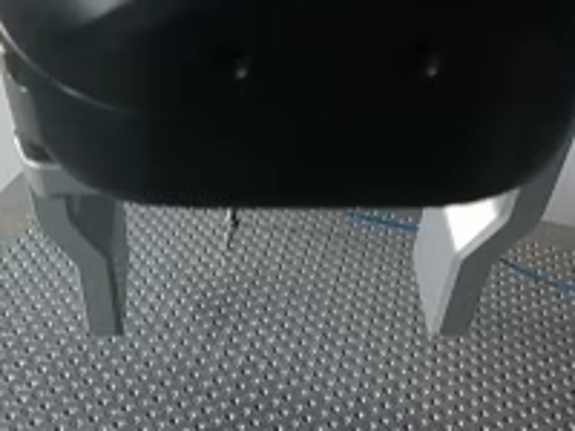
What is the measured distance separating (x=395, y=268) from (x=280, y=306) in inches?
6.05

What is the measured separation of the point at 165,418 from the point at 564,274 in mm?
501

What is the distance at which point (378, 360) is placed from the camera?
780 mm

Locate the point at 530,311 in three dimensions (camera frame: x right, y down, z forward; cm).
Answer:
(24.0, 9.7, 88.9)

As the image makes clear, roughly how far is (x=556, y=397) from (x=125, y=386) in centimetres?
37.2

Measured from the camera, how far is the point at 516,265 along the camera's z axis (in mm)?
967

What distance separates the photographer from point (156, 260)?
34.14 inches

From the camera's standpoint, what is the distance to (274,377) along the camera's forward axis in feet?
2.41

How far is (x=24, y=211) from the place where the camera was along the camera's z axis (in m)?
0.91

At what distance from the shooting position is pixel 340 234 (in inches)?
38.25

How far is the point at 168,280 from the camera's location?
33.03 inches

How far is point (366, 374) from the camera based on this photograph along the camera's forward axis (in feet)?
2.49

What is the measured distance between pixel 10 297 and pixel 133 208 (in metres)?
0.21

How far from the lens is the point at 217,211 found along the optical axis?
97.3 centimetres

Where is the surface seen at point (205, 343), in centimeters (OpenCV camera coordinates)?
(-7.2, 11.2, 76.0)

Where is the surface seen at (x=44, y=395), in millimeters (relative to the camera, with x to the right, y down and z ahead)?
(-192, 142, 669)
